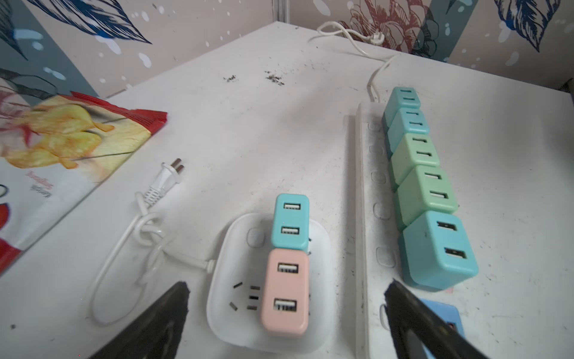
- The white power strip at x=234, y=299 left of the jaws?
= Yes.
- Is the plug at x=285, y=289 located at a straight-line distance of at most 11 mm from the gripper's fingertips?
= No.
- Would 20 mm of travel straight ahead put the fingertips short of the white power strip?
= Yes.
